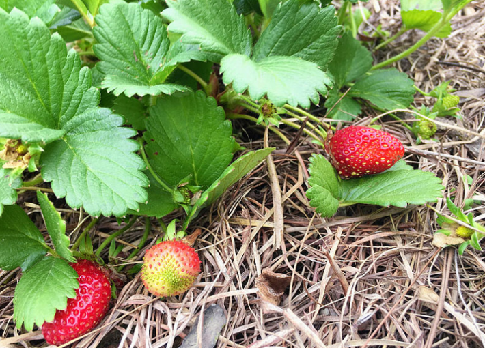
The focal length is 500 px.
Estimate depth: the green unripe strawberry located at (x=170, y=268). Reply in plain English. The green unripe strawberry located at (x=170, y=268) sits 21.1cm from the camera.
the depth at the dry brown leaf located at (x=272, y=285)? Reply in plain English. Relative to the camera, the dry brown leaf located at (x=272, y=285) sits at a depth of 22.2cm.
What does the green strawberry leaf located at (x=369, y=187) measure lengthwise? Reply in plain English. Measured along its longest side, the green strawberry leaf located at (x=369, y=187) is about 6.2cm.
